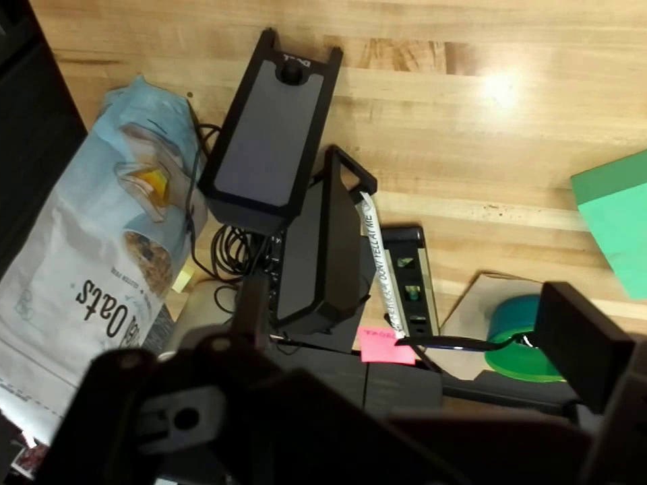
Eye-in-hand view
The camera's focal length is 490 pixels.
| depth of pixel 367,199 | 487 mm |
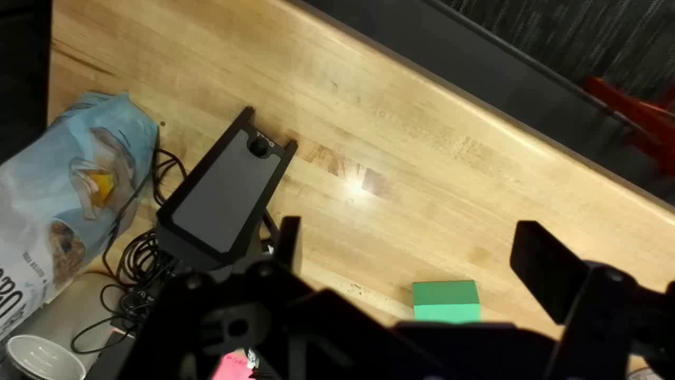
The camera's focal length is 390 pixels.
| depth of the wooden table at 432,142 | 378 mm |
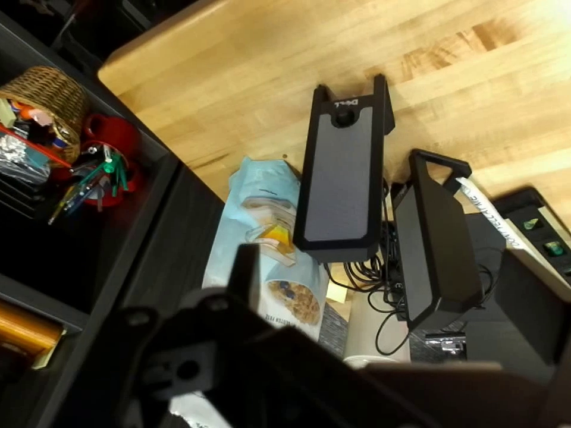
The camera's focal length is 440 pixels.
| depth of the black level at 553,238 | 483 mm |
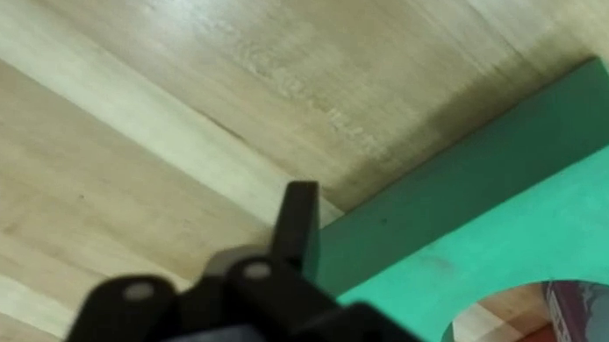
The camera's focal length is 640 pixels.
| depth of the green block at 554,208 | 187 mm |
